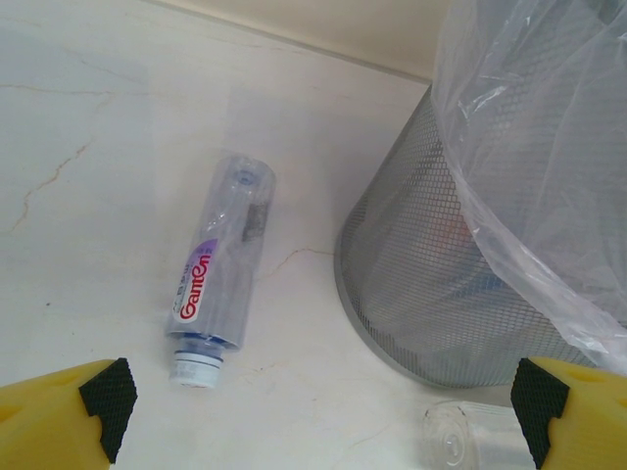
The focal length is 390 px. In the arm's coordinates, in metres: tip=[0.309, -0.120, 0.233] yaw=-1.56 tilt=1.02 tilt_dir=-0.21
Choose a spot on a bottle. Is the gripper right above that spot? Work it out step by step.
Bottle: at (210, 312)
Where the gripper would land: (217, 431)
Offset right in the picture ≈ -0.019 m
Offset up in the picture ≈ 0.068 m
Picture right, in the arm's axes = (cos(yaw), sin(yaw)) = (cos(-1.56), sin(-1.56)) = (0.011, -1.000)
Picture up, in the arm's axes = (-sin(yaw), cos(yaw)) = (1.000, 0.011)
Move = offset right × picture right + offset up × picture up = -0.019 × (0.011, -1.000) + 0.068 × (1.000, 0.011) = (0.068, 0.020) m
Goal = tip + move = (0.309, -0.120) + (0.068, 0.020) = (0.377, -0.100) m
Distance to move = √(0.068² + 0.020²) = 0.071 m
Lined up (within 0.02 m)? 0.071 ≥ 0.02, so no
